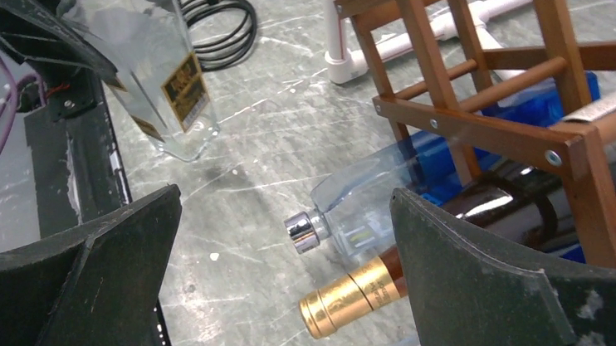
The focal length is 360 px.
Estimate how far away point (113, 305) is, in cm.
9.7
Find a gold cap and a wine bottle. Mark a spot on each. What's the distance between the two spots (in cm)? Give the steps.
Gold cap: pixel (362, 290), depth ~ 22.7 cm
Wine bottle: pixel (511, 202), depth ~ 22.6 cm
Difference in the image plane ~ 10.9 cm
Depth difference = 22.7 - 22.6 = 0.1 cm
Straight-line distance = sqrt(difference in the image plane**2 + depth difference**2) = sqrt(10.9**2 + 0.1**2) = 10.9 cm
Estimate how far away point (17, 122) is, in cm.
56.5
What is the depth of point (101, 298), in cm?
9.1
